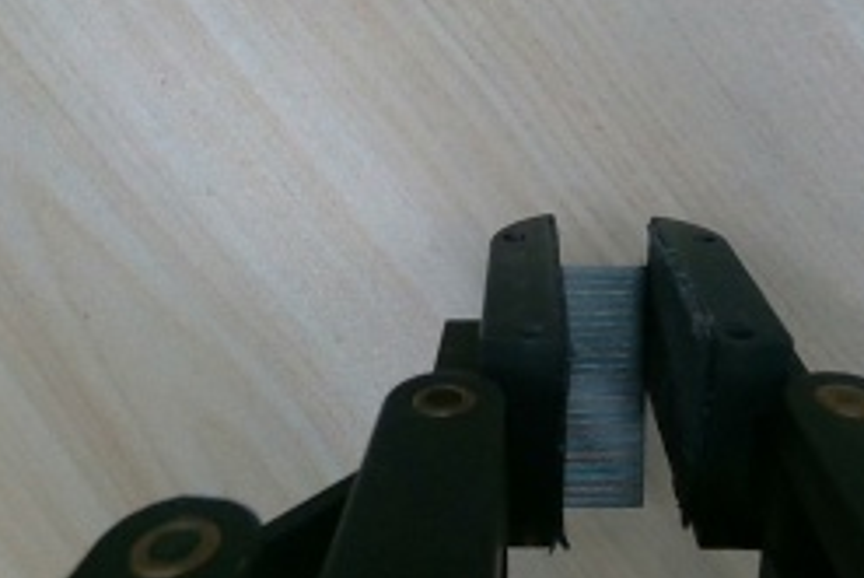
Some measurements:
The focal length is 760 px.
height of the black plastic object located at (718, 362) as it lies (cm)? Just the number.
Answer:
3.6
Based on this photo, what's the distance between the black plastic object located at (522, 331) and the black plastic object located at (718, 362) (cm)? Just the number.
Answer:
2.4
